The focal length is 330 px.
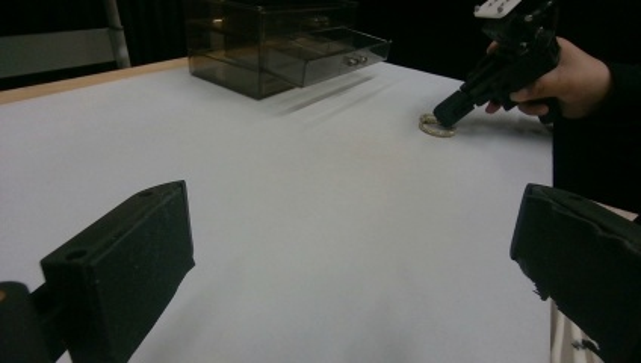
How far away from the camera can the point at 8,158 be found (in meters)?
0.26

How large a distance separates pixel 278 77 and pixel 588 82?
34.4 cm

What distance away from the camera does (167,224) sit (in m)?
0.08

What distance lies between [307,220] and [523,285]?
14.6 cm

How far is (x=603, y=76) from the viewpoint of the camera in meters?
0.35

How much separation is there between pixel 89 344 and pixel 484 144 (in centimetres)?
39.6

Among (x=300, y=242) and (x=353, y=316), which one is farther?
(x=300, y=242)

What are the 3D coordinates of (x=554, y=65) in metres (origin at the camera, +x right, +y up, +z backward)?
(0.237, 0.118, -0.331)

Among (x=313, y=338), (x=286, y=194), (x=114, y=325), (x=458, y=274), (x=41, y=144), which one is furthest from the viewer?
(x=41, y=144)

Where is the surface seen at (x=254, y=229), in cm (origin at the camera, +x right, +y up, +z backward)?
(-4.5, -3.2, -22.3)

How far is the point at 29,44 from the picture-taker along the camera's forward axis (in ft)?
4.16

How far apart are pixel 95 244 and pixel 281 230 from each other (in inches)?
6.45

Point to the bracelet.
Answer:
[436, 127]

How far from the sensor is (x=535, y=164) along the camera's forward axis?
348 millimetres

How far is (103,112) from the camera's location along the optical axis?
1.127ft

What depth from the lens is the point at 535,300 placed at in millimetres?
198

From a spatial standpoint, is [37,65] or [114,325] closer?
[114,325]

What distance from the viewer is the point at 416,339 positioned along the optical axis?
0.553ft
